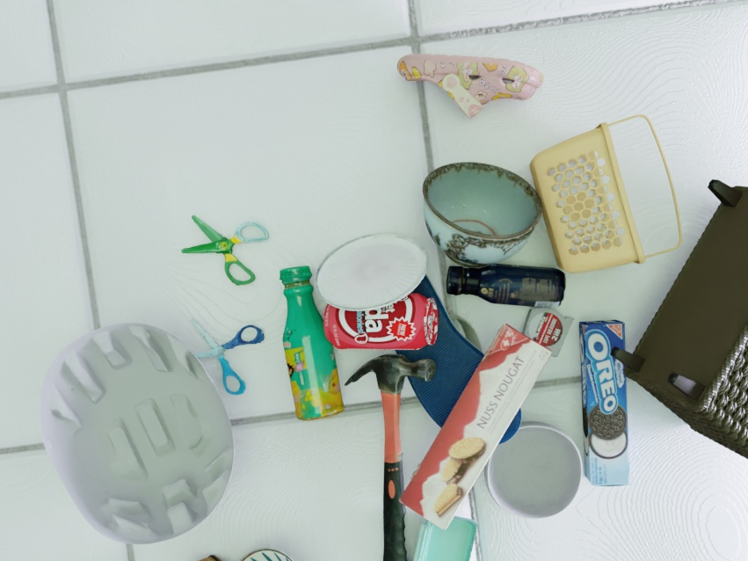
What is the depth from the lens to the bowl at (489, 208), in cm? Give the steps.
Opposite edges: (424, 214), (541, 214)
Real span across the line of sight ~ 15.7 cm
Span in the image = 541 - 424 = 117 px
Focal length ~ 810 px
Depth = focal length * real span / span in the image = 810 * 15.7 / 117 = 108.7 cm
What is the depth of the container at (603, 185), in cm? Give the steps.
Opposite edges: (600, 123), (640, 263)
Real span across the line of sight ~ 19.2 cm
Span in the image = sqrt((640 - 600)**2 + (263 - 123)**2) = 146 px
Depth = focal length * real span / span in the image = 810 * 19.2 / 146 = 106.5 cm
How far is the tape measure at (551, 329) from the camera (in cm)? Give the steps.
Opposite edges: (525, 320), (565, 338)
Real span across the line of sight ~ 6.1 cm
Span in the image = sqrt((565 - 525)**2 + (338 - 320)**2) = 44 px
Depth = focal length * real span / span in the image = 810 * 6.1 / 44 = 112.3 cm
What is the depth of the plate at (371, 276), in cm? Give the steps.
Opposite edges: (315, 286), (426, 257)
Real span across the line of sight ~ 15.3 cm
Span in the image = sqrt((426 - 315)**2 + (286 - 257)**2) = 115 px
Depth = focal length * real span / span in the image = 810 * 15.3 / 115 = 107.8 cm
